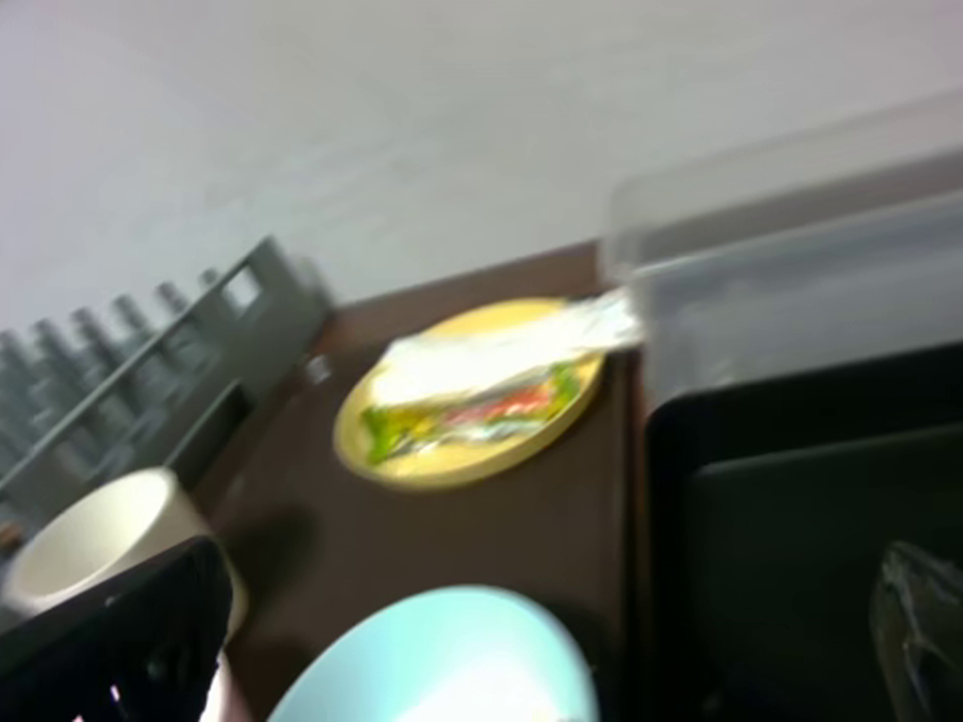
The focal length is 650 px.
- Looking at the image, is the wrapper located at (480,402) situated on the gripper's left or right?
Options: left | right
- left
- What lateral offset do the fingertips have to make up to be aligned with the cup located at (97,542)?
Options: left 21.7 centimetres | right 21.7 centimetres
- left 21.7 centimetres
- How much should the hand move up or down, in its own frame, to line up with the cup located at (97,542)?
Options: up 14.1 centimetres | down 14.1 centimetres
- down 14.1 centimetres
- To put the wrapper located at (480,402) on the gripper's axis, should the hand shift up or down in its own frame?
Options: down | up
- down
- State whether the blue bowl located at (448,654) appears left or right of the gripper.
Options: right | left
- left
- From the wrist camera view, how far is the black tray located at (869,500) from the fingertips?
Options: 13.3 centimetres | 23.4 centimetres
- 23.4 centimetres
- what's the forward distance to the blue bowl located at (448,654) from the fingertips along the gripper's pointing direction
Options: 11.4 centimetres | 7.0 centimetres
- 11.4 centimetres
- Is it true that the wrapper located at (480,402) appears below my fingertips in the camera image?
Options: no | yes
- no
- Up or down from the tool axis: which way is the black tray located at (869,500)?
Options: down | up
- down
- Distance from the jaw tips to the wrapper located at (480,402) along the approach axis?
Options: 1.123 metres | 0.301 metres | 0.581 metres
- 0.301 metres
